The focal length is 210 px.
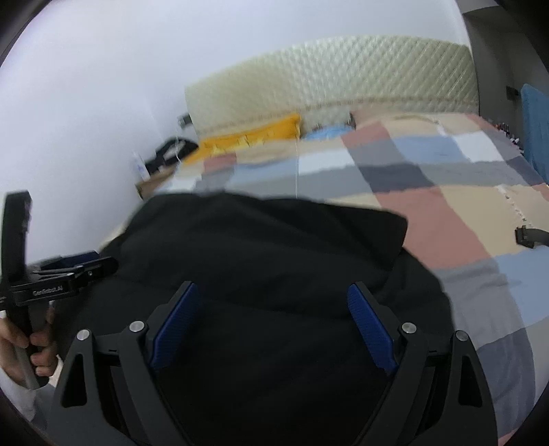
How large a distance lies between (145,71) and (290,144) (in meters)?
1.391

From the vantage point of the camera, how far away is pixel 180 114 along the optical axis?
1.281 metres

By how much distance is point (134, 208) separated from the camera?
1.292m

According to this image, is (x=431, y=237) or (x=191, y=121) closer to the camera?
(x=431, y=237)

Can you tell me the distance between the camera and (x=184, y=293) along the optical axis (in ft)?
0.326

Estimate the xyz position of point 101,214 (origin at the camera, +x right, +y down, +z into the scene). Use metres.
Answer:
(-1.111, -0.073, 1.043)

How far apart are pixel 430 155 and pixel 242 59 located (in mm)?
1089

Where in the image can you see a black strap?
(532, 237)

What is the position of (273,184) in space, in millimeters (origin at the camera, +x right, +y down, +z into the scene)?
(4, -125, 631)

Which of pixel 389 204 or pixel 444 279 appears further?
pixel 389 204

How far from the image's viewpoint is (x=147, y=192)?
126.6 cm

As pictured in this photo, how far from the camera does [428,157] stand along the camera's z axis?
0.505 metres

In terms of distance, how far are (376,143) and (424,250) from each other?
0.487 m

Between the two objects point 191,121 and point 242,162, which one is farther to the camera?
point 191,121

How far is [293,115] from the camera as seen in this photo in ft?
3.164

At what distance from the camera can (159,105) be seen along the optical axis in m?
1.266

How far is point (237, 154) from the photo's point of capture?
0.849 m

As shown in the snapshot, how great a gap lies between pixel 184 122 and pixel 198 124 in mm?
256
